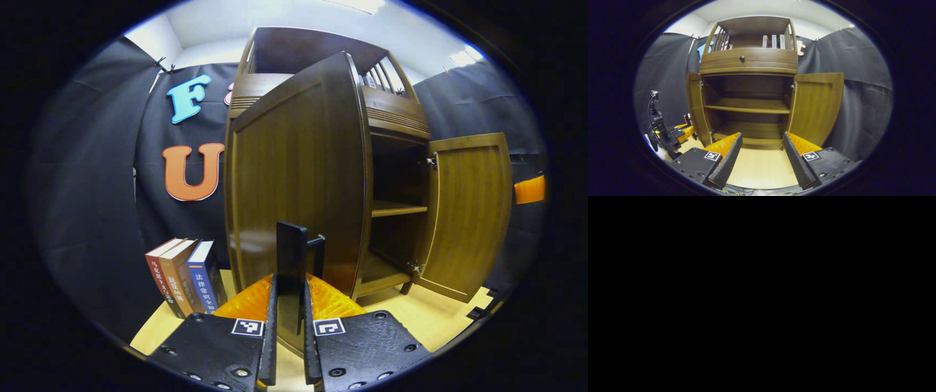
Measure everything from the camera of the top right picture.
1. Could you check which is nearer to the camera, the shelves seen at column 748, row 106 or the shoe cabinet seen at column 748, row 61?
The shoe cabinet.
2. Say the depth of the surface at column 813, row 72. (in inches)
37.7 in.
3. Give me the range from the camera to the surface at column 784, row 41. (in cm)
55.0 cm.
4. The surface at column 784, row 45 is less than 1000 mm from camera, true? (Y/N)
Y.
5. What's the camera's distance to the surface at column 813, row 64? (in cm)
93.5 cm.
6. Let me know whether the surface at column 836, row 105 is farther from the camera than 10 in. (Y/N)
N.
